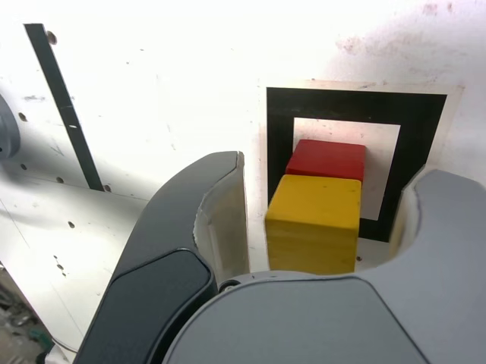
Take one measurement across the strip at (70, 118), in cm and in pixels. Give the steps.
True span ≈ 15.0 cm
Edge pixels: (32, 23), (100, 191)
Apparent span = sqrt((100 - 32)^2 + (191 - 23)^2) = 181 px
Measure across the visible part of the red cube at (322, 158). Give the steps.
True span ≈ 4.0 cm
Edge pixels: (292, 156), (364, 163)
Apparent span = sqrt((364 - 292)^2 + (163 - 156)^2) = 72 px
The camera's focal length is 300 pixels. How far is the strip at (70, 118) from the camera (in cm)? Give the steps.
Depth = focal length * true span / apparent span = 300 * 15.0 / 181 = 24.9 cm
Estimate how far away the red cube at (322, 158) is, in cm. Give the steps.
Depth = focal length * true span / apparent span = 300 * 4.0 / 72 = 16.7 cm
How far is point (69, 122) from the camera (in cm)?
26.2
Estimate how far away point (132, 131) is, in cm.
24.1
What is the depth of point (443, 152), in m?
0.167
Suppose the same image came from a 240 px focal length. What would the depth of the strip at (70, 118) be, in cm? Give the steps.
Depth = focal length * true span / apparent span = 240 * 15.0 / 181 = 19.9 cm
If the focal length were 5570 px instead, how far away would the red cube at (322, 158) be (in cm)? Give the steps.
Depth = focal length * true span / apparent span = 5570 * 4.0 / 72 = 309.4 cm
